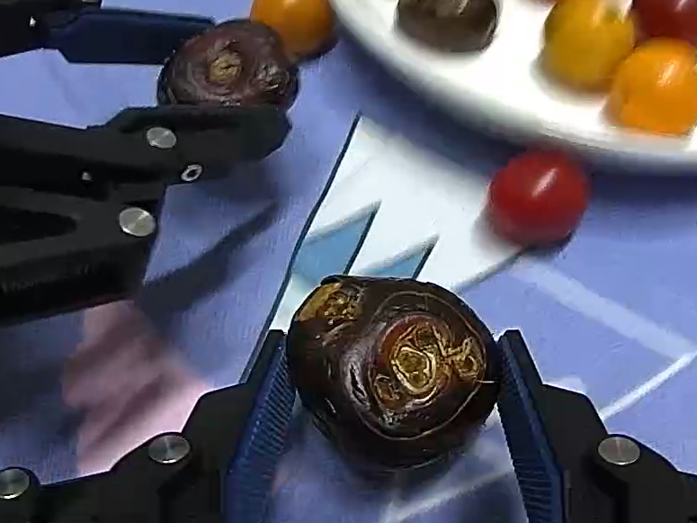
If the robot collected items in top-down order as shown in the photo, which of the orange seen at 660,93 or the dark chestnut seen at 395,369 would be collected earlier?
the orange

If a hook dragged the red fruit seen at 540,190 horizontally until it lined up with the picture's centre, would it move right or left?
left

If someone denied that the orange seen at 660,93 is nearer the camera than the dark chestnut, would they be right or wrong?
right

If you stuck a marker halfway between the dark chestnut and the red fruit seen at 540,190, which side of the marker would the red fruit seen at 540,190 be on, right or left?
right

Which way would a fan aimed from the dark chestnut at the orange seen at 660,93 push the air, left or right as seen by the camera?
right

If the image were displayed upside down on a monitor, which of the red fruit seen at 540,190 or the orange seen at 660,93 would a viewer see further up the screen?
the red fruit

